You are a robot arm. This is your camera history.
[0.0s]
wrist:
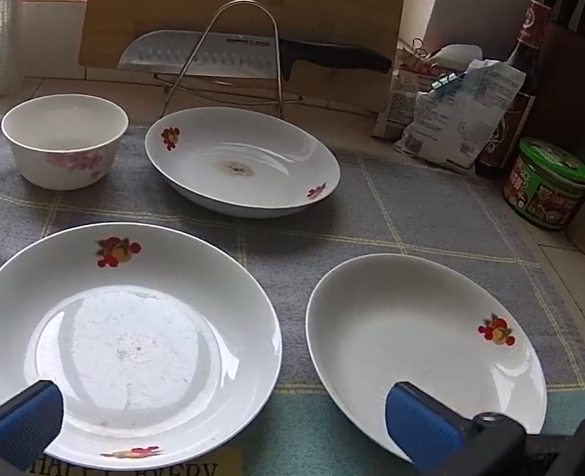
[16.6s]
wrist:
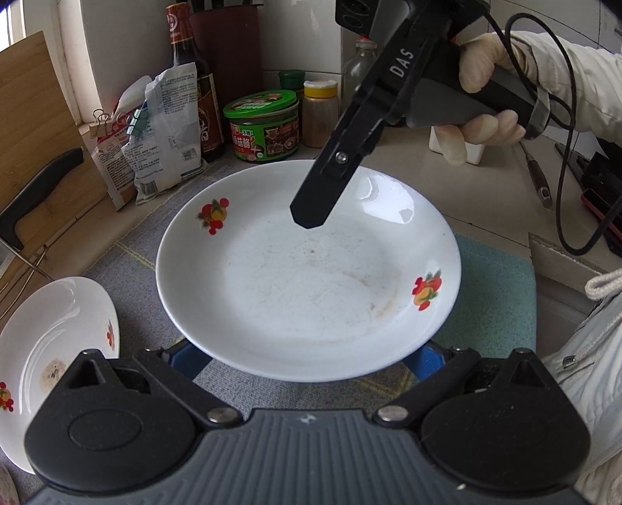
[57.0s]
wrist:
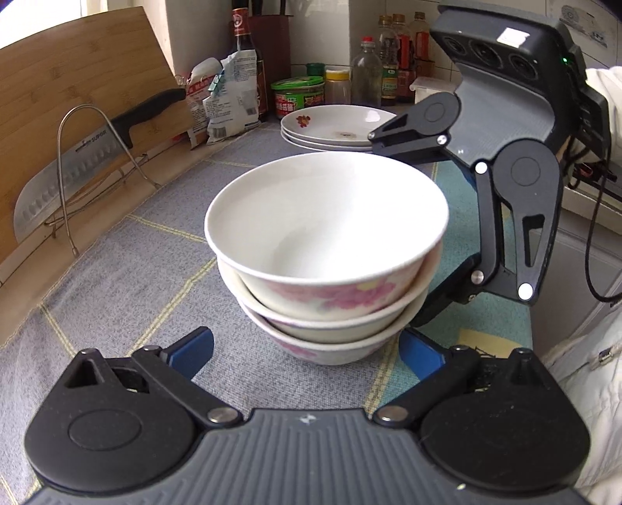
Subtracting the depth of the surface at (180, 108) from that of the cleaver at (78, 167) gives -0.116 metres.
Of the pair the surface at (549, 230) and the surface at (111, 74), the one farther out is the surface at (111, 74).
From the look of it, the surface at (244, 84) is 0.429 metres from the camera.
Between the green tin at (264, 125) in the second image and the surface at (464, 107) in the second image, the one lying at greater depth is the green tin at (264, 125) in the second image.
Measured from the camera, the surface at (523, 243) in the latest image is 0.111 metres away.
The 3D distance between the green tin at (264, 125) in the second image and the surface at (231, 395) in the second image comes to 0.305 metres.
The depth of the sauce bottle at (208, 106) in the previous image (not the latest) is 0.334 metres.
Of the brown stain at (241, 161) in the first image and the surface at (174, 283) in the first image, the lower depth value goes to the surface at (174, 283) in the first image.
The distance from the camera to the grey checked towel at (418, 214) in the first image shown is 0.499 metres.
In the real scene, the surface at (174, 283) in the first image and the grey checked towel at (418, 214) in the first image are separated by 0.278 metres, point to point.
